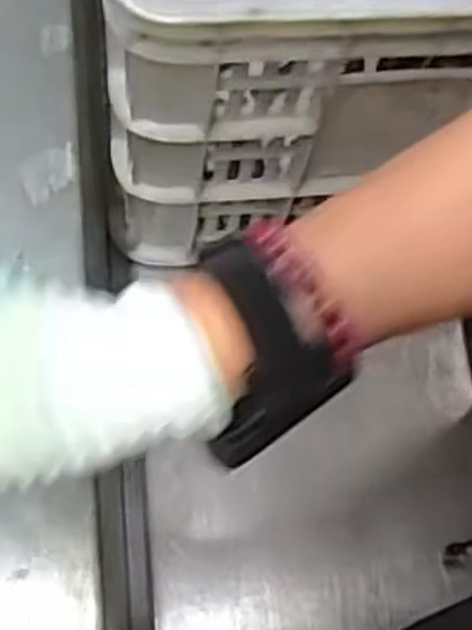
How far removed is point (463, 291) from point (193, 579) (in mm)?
373

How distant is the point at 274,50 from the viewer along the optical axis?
49.7 cm

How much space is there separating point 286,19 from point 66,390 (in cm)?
25.1

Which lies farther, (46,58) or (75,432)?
(46,58)

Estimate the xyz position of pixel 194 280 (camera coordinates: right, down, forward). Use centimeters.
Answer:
(-1.6, -1.2, 33.2)

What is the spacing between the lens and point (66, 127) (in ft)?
1.816

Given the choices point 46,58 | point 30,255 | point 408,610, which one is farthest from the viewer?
point 408,610

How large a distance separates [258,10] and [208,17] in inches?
0.96

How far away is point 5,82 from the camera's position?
566mm

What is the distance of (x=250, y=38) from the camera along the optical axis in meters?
0.482

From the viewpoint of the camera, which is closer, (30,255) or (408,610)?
(30,255)

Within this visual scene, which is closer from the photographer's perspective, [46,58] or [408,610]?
[46,58]

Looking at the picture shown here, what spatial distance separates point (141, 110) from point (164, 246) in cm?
15.8

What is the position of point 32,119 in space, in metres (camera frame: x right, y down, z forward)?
(-0.124, -0.118, 0.553)

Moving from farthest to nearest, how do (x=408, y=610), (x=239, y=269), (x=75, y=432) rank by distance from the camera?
1. (x=408, y=610)
2. (x=239, y=269)
3. (x=75, y=432)

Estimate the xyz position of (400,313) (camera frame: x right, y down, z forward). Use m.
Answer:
(0.059, 0.000, 0.342)

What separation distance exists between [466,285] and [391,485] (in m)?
0.398

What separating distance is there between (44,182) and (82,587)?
0.783 ft

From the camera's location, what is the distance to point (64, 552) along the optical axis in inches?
17.99

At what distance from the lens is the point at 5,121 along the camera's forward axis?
1.809ft

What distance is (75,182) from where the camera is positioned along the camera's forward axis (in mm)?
540

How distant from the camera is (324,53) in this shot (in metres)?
0.504

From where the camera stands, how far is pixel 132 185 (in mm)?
628
